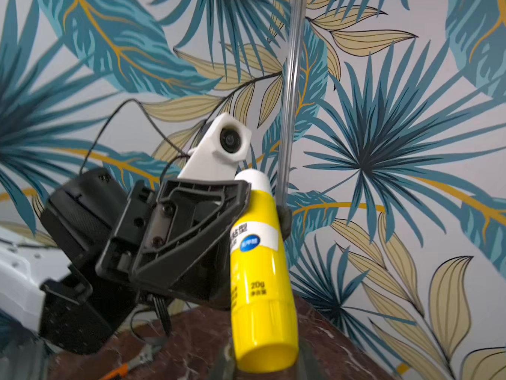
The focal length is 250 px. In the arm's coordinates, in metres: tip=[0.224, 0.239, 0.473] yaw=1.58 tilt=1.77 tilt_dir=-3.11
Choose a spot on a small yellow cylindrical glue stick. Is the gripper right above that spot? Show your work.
Small yellow cylindrical glue stick: pixel (263, 302)
Spot straight below the gripper: (265, 353)
Gap right in the picture ≈ -0.003 m
Gap up in the picture ≈ -0.001 m
Picture right, in the arm's axes = (cos(yaw), sin(yaw)) = (cos(1.58), sin(1.58)) = (-0.009, 1.000)
Picture up, in the arm's axes = (-sin(yaw), cos(yaw)) = (-1.000, -0.009)
Move = gap right · picture right + gap up · picture up = -0.003 · (-0.009, 1.000) + (-0.001) · (-1.000, -0.009) = (0.001, -0.003) m
Target = tip + move = (0.224, 0.239) + (0.001, -0.003) = (0.225, 0.236) m
Length of the move = √(0.001² + (-0.003)²) = 0.003 m
Lined up (within 0.02 m)? 0.003 < 0.02, so yes
